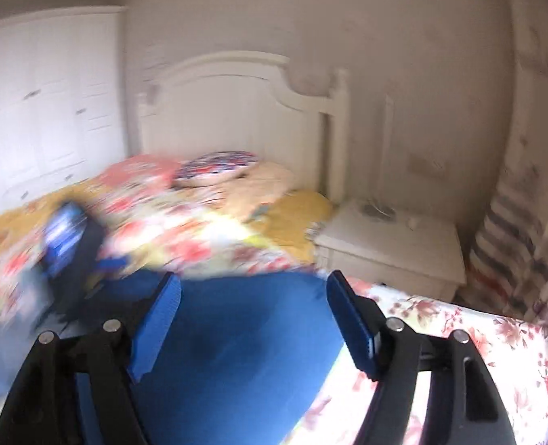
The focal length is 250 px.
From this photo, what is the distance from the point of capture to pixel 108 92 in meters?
1.642

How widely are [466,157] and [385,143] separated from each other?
13.68 inches

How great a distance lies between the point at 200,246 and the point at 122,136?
2.062 meters

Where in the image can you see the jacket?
[247, 350]

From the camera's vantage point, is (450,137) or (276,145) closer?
(450,137)

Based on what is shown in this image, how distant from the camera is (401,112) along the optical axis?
81.3cm

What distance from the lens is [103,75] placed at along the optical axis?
1.529m

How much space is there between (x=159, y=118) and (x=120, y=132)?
2.483 feet

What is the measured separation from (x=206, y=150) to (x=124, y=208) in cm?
90.1

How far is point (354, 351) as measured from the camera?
9.2 centimetres

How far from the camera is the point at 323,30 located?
2.646 ft

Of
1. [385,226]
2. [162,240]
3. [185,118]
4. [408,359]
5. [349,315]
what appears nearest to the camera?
[408,359]

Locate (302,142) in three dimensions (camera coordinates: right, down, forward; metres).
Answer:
(0.127, -0.349, 1.058)

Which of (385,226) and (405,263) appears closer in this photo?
(405,263)

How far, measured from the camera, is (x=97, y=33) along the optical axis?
1289mm

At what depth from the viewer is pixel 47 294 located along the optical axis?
15.7cm

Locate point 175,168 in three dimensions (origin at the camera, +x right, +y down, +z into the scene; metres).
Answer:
(-0.543, -0.301, 1.300)

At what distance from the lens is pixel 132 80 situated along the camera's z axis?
5.165ft
